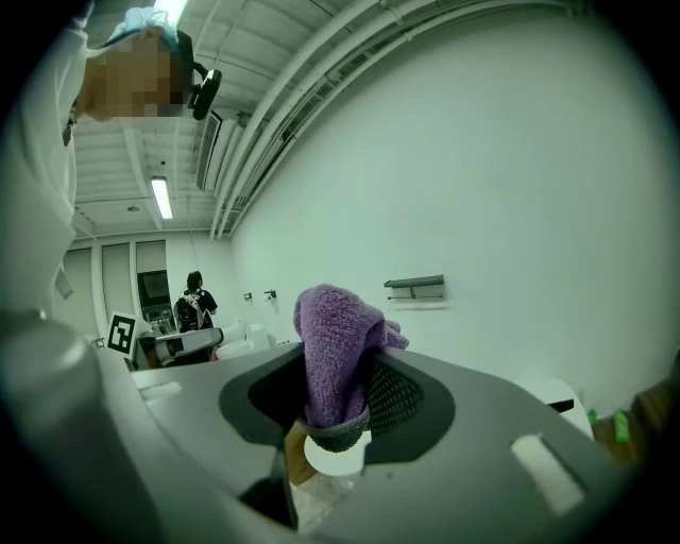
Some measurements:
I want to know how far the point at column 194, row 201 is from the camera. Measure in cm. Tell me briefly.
From the lens, the point at column 194, row 201 is about 224.3 cm away.
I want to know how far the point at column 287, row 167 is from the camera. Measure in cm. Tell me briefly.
From the lens, the point at column 287, row 167 is about 156.5 cm away.
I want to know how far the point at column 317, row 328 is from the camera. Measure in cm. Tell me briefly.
From the lens, the point at column 317, row 328 is about 8.7 cm away.
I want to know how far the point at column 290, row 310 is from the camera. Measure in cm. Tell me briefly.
From the lens, the point at column 290, row 310 is about 178.2 cm away.
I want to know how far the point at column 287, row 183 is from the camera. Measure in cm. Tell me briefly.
From the lens, the point at column 287, row 183 is about 158.1 cm away.
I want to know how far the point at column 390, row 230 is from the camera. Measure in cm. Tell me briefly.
From the lens, the point at column 390, row 230 is about 89.4 cm away.
